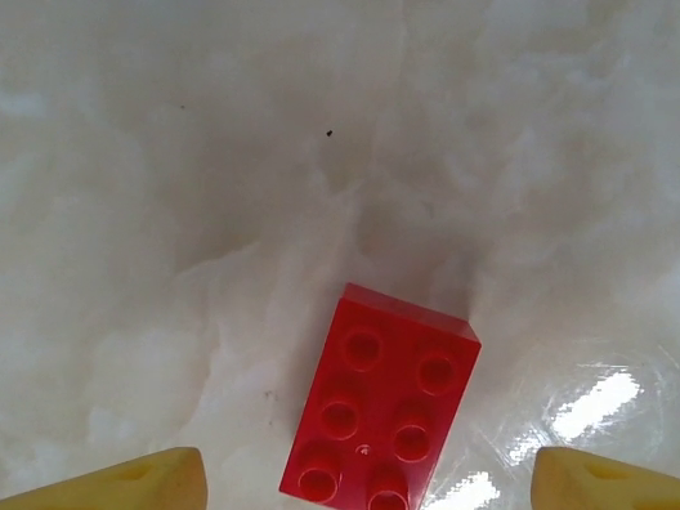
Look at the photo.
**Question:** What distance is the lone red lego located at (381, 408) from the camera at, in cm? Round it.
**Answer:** Somewhere near 11 cm.

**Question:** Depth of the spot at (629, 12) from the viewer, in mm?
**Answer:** Somewhere near 111 mm.

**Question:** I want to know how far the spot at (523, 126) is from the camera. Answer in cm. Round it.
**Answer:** The depth is 12 cm.

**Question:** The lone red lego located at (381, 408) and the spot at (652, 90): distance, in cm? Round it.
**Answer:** They're about 9 cm apart.

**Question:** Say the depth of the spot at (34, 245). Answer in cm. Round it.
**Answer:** 13 cm from the camera.

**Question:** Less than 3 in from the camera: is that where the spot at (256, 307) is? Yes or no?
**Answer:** no

